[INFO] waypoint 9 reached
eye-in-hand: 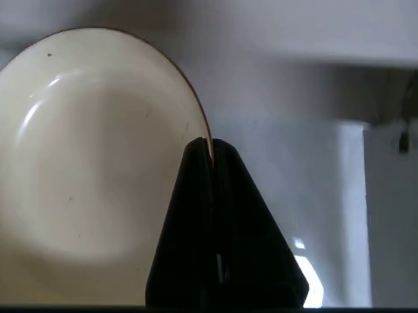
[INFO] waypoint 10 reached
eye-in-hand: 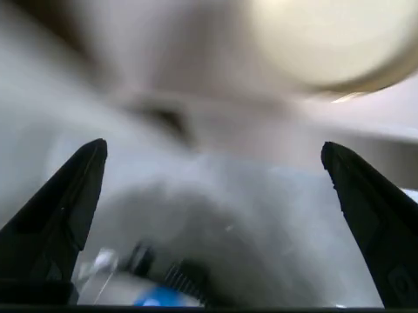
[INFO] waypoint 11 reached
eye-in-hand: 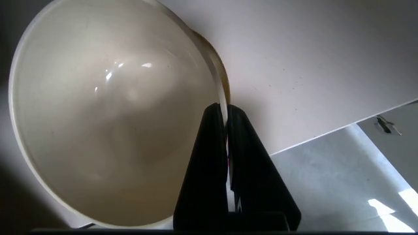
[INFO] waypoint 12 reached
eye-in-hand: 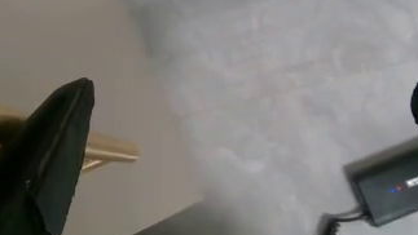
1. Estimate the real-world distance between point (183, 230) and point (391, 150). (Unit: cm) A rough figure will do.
39
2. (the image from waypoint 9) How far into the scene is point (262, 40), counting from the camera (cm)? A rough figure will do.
48
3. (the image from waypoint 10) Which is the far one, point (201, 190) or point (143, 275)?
point (201, 190)
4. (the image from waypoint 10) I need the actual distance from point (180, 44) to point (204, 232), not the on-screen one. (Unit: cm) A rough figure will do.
48
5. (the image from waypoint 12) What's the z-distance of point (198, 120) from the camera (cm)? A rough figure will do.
80
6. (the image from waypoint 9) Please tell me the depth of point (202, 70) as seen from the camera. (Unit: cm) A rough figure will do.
49
